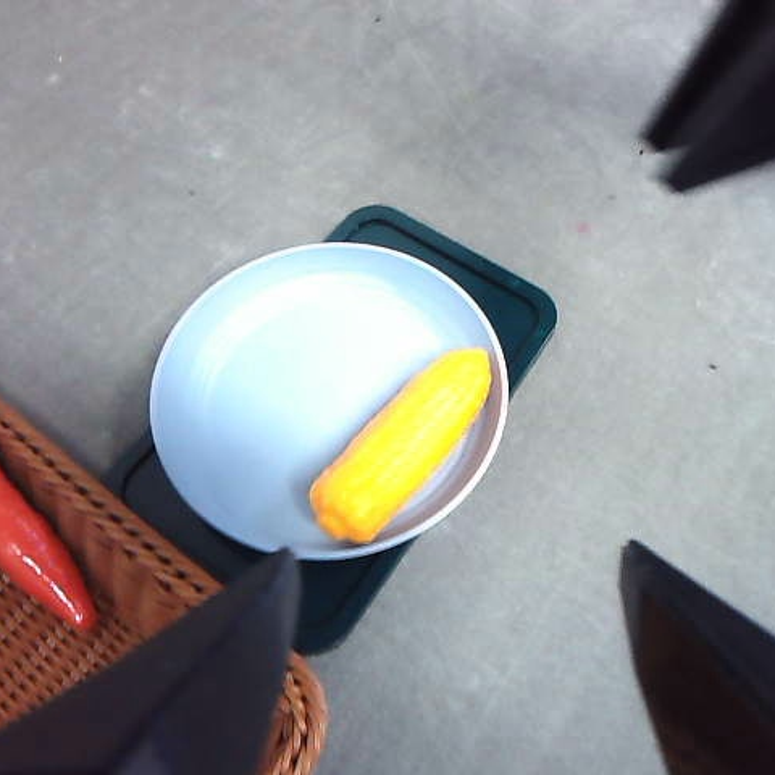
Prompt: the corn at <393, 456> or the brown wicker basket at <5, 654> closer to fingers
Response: The corn.

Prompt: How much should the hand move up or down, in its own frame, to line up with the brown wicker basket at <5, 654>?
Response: Down by 7.1 inches.

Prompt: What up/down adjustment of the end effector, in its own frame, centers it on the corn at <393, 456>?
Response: Down by 4.0 inches.

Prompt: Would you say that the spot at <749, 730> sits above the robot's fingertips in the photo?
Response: No.

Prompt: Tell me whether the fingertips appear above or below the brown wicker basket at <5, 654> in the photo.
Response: Above.

